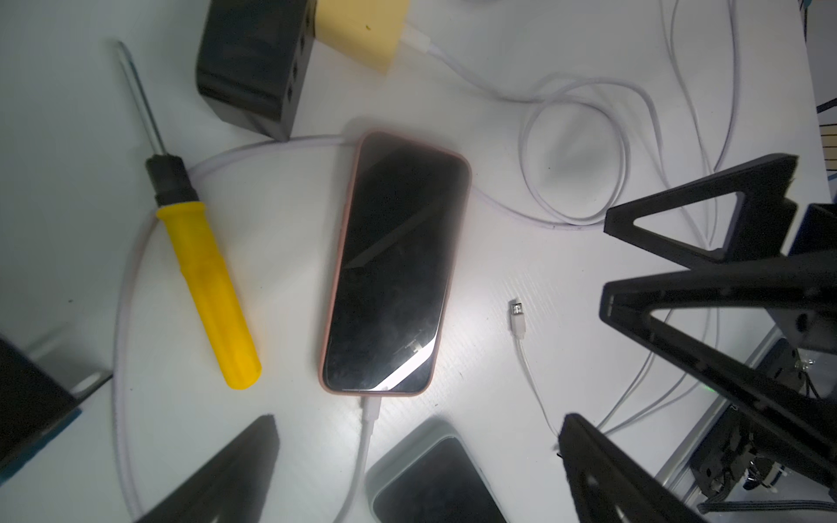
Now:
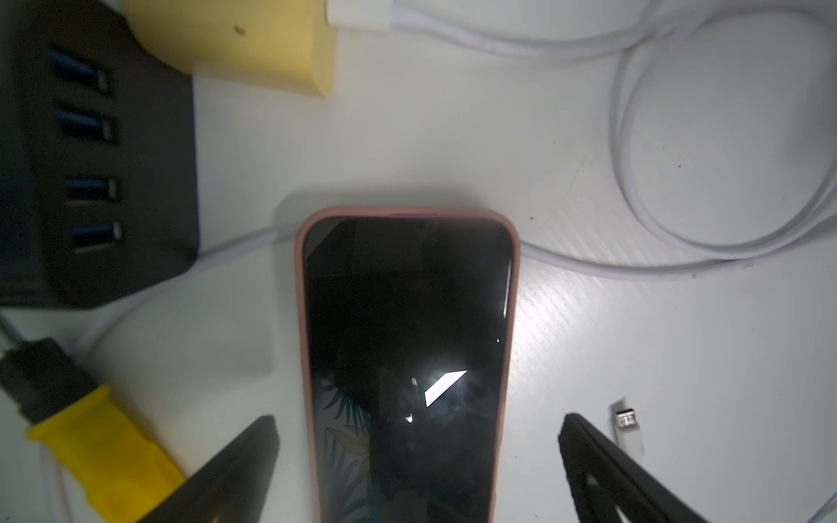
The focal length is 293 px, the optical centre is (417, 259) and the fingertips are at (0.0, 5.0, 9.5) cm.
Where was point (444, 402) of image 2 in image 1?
[420, 263]
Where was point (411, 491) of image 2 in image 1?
[390, 322]
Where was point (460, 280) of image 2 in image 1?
[440, 188]
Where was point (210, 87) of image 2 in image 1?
[321, 51]
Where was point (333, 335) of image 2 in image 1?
[366, 203]
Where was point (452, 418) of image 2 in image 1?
[423, 275]
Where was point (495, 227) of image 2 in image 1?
[462, 164]
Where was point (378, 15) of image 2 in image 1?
[422, 44]
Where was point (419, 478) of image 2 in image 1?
[397, 313]
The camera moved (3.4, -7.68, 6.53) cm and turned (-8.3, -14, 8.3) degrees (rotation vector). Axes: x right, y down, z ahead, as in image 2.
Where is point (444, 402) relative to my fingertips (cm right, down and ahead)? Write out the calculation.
In image 1: (420, 263)
Lens distortion: small
Without the rotation = (420, 263) rotated by (8.3, 14, -8.3) degrees = (491, 214)
Disparity in y = 214 − 402 = -188 px
Pixels from centre = 214 − 259 = -45 px
Depth = (focal length × move down − pixels from centre × move ahead) / disparity = (293 × (-7.68) − (-45) × 6.53) / (-188) = (-2250.24 − (-293.85)) / (-188) = -1956.39 / (-188) = 10.4 cm
Right of the camera ≈ 1.0 cm
Down from the camera ≈ 4.8 cm
Offset = (right, down, depth) − fingertips = (1.0, 4.8, 10.4) − (0.0, 5.0, 9.5) = (1.0, -0.2, 0.9) cm
Between the fingers? maybe
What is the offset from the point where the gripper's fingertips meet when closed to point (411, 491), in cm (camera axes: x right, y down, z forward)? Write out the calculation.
In image 1: (390, 322)
Lens distortion: small
Without the rotation = (390, 322) rotated by (8.3, 14, -8.3) degrees = (468, 277)
Disparity in y = 277 − 491 = -214 px
Pixels from centre = 277 − 259 = 18 px
Depth = (focal length × move down − pixels from centre × move ahead) / disparity = (293 × (-7.68) − 18 × 6.53) / (-214) = (-2250.24 − 117.54) / (-214) = -2367.78 / (-214) = 11.1 cm
Right of the camera ≈ -0.2 cm
Down from the camera ≈ 8.3 cm
Offset = (right, down, depth) − fingertips = (-0.2, 8.3, 11.1) − (0.0, 5.0, 9.5) = (-0.2, 3.3, 1.6) cm
Between the fingers? no
